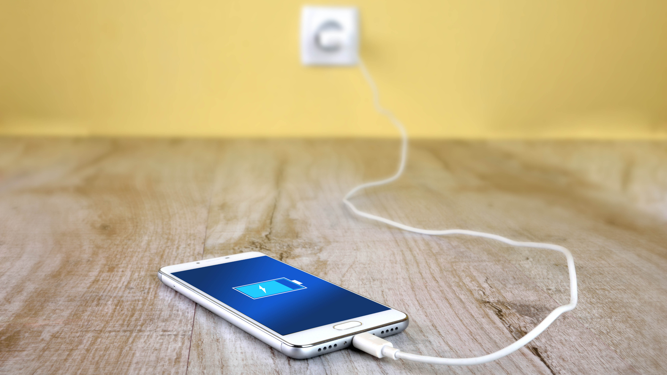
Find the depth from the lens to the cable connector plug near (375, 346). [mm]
391 mm.
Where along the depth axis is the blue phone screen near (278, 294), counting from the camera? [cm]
44.7 cm.
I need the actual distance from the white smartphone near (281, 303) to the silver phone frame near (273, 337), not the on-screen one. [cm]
3.9 cm.
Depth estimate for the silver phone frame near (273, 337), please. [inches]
15.6 in.
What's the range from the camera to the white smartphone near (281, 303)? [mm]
433 mm.
